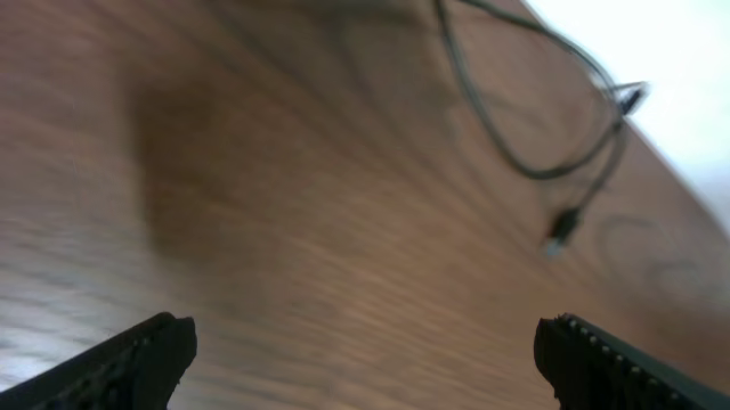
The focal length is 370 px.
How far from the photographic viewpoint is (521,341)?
0.929ft

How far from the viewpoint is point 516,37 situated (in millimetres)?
260

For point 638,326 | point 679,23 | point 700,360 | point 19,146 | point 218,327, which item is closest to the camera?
point 19,146

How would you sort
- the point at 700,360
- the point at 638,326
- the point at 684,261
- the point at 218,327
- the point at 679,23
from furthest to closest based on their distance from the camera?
the point at 700,360
the point at 684,261
the point at 638,326
the point at 679,23
the point at 218,327

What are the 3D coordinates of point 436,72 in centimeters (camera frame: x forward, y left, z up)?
(22.9, -4.2, 8.3)

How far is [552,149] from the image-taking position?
0.286m

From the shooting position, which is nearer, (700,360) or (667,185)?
(667,185)

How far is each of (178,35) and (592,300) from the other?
36.3 centimetres

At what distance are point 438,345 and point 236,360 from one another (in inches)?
5.04

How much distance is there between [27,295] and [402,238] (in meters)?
0.174

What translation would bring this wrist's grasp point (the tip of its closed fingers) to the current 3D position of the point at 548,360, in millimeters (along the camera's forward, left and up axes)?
(3, -49, -8)

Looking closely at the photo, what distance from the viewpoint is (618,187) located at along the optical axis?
335 mm

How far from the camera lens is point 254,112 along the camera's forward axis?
179 millimetres

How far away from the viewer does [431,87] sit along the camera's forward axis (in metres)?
0.227

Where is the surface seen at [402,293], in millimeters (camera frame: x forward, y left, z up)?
(227, -21, -54)

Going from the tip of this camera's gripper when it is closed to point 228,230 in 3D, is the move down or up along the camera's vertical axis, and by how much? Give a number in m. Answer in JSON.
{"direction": "up", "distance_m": 0.022}

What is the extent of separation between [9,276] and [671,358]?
563mm

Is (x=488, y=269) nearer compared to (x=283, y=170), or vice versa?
(x=283, y=170)

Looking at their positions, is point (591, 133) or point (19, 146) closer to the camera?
point (19, 146)

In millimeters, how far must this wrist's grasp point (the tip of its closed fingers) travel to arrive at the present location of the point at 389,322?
134

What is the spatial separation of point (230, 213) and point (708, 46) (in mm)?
307

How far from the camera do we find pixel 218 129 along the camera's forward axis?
0.171 m

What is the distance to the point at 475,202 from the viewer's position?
251 mm

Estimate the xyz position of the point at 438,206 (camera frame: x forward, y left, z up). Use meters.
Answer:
(0.236, -0.045, -0.001)

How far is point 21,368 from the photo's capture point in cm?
14.3

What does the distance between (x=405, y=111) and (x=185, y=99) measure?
11.8 centimetres

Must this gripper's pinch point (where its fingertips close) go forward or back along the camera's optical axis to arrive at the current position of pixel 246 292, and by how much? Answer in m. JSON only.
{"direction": "forward", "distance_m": 0.087}
